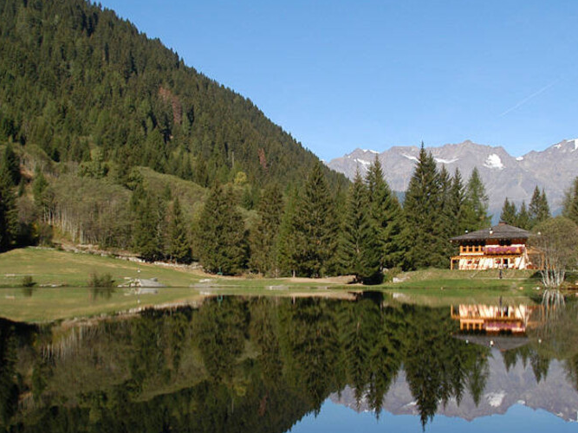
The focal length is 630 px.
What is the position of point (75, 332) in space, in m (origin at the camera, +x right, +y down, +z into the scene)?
(-7.35, 4.05, 22.08)

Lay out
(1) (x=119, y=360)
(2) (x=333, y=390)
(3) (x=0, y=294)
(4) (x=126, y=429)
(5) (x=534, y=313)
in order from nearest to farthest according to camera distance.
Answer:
1. (4) (x=126, y=429)
2. (2) (x=333, y=390)
3. (1) (x=119, y=360)
4. (5) (x=534, y=313)
5. (3) (x=0, y=294)

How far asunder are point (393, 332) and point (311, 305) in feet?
56.1

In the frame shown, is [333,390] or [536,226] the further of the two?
[536,226]

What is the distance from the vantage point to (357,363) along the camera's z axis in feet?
49.4

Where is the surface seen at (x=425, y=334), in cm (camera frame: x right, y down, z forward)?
(463, 402, 2101)

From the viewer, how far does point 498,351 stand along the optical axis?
56.8ft

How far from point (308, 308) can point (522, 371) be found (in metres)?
21.5

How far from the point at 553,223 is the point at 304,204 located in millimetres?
26972

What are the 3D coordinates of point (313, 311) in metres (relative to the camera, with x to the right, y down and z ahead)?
(1.30, 5.01, 32.93)

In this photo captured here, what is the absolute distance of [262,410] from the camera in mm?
10557

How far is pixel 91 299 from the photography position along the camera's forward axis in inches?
1763

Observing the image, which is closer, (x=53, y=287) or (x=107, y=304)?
(x=107, y=304)

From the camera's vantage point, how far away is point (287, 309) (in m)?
34.5

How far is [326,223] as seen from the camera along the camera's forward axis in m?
71.1

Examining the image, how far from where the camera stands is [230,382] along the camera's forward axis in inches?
511

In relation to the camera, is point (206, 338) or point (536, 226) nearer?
point (206, 338)

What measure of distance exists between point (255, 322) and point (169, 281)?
1644 inches

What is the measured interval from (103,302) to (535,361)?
31.4 meters

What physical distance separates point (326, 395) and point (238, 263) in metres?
67.1

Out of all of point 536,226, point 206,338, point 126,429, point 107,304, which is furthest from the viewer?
point 536,226

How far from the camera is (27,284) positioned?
6061 cm

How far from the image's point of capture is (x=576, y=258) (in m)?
57.6
